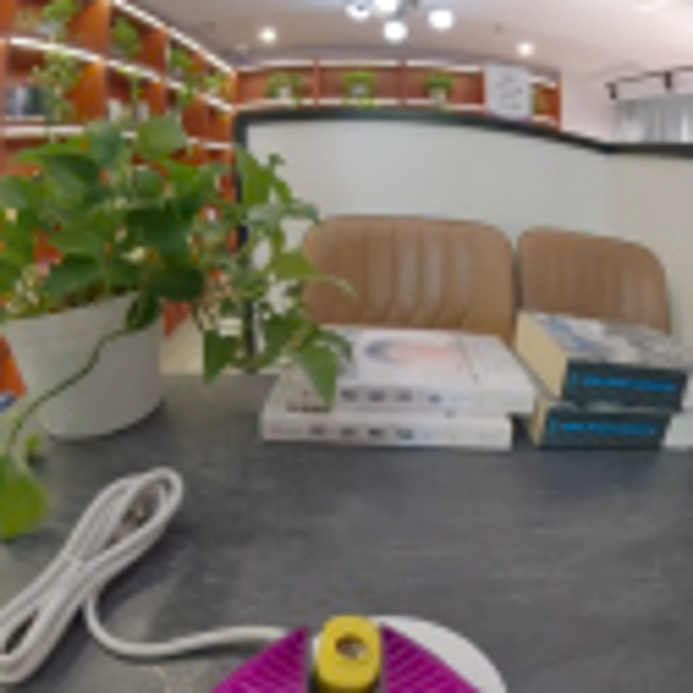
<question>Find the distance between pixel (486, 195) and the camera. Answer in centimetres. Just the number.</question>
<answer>138.1</answer>
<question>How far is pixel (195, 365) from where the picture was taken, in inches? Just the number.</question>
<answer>110.6</answer>
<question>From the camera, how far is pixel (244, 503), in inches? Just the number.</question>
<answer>12.7</answer>
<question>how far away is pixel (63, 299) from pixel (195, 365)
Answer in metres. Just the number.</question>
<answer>2.534</answer>
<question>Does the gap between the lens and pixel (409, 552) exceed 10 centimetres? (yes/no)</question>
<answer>Yes.</answer>
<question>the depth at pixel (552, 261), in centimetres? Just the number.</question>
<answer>95.5</answer>
